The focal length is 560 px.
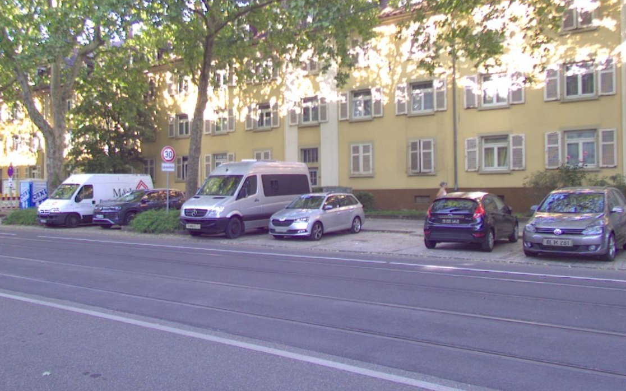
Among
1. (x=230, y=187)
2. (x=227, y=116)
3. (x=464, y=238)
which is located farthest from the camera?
(x=227, y=116)

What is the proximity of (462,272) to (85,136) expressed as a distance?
1343 inches

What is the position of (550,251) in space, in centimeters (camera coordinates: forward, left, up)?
(1291, -510, -117)

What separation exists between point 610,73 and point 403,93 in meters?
8.95

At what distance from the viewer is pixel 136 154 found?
125 ft

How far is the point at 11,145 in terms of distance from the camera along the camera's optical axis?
49139 mm

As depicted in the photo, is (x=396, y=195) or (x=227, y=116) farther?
(x=227, y=116)

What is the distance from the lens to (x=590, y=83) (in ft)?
83.5

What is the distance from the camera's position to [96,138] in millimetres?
38314

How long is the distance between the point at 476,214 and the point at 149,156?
30077mm

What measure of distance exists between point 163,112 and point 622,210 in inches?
1237

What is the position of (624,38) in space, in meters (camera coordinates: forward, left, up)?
(24.33, -12.62, 6.28)

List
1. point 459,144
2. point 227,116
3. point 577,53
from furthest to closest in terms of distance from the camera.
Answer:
1. point 227,116
2. point 459,144
3. point 577,53

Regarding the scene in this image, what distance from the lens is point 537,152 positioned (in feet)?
85.8

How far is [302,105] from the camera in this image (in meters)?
32.8

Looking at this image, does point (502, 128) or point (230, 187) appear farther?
point (502, 128)

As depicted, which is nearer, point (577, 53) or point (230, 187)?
point (230, 187)

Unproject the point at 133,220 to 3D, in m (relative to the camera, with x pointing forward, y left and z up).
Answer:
(22.28, 7.36, -0.99)

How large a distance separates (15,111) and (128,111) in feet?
36.7

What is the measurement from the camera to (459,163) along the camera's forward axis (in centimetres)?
2789

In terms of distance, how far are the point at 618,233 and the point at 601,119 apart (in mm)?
13419

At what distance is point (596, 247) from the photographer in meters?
12.5

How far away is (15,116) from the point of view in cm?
4935
